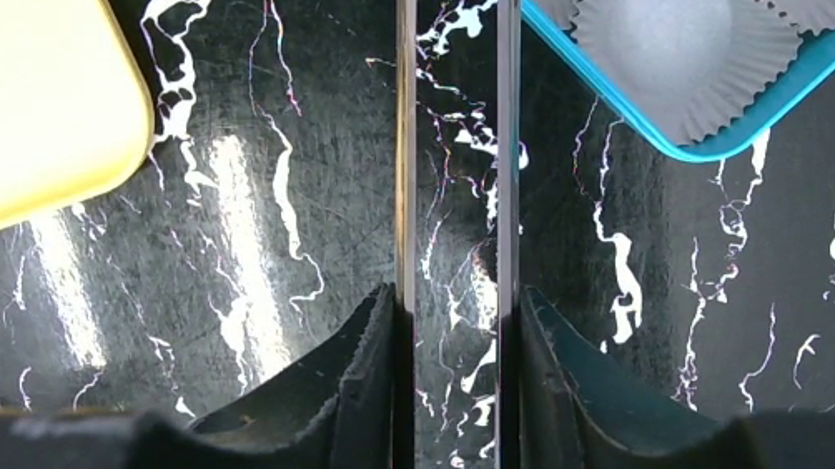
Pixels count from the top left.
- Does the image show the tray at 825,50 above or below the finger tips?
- Above
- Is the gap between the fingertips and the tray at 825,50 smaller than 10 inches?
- Yes
